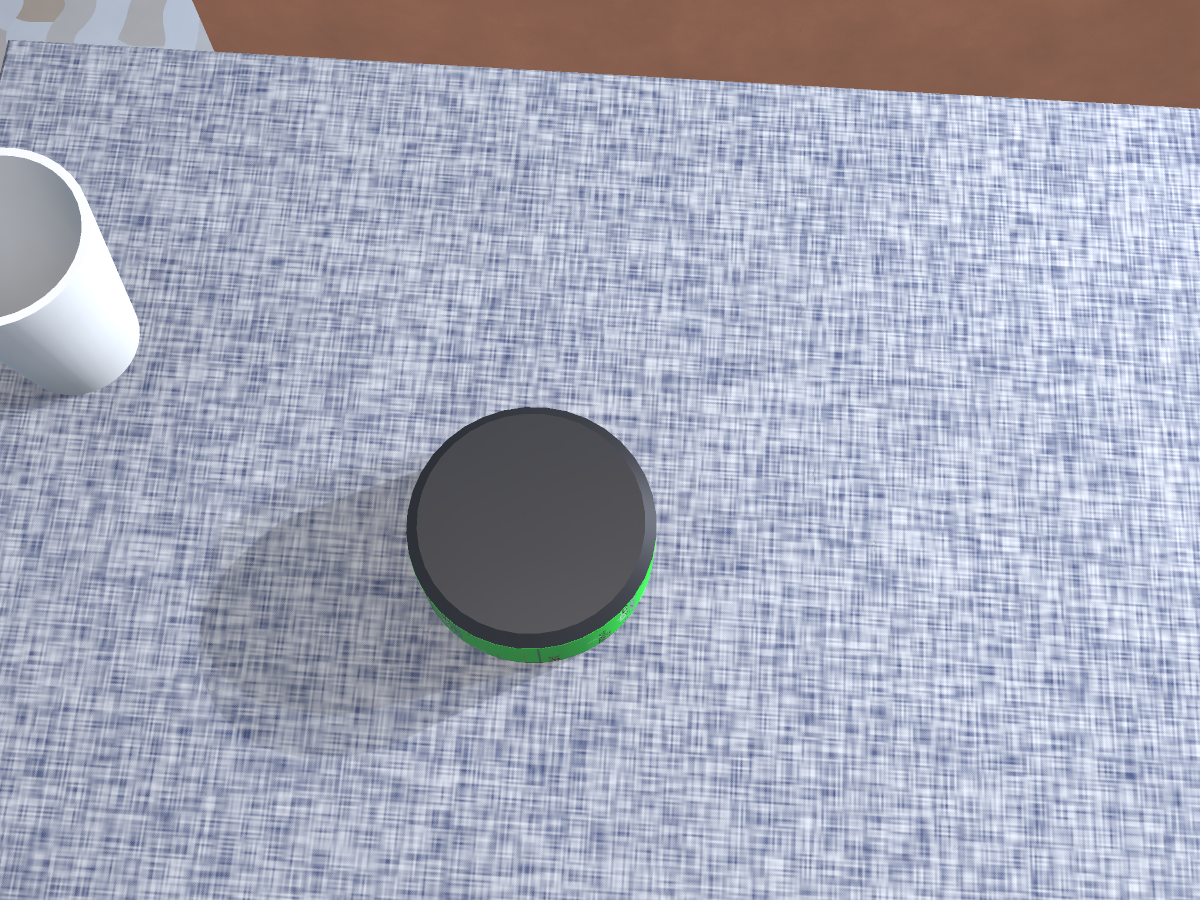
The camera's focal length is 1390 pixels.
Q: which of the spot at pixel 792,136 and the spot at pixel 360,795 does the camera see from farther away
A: spot at pixel 792,136
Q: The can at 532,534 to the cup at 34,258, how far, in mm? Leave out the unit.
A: 213
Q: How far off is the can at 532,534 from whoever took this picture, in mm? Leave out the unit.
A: 467
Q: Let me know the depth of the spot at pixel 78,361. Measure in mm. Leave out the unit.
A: 490
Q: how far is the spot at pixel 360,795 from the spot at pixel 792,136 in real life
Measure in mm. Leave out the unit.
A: 302
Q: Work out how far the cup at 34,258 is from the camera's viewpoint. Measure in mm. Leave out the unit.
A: 510
